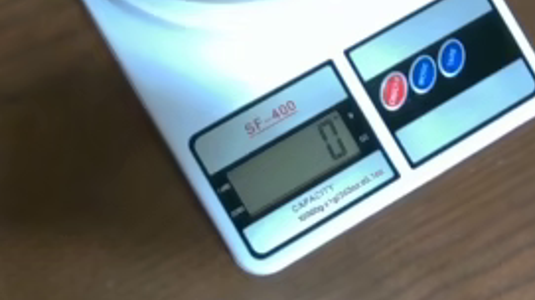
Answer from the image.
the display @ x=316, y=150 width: 1.9 centimeters
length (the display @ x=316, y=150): 5.1 centimeters
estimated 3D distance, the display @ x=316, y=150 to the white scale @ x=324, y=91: 2.4 centimeters
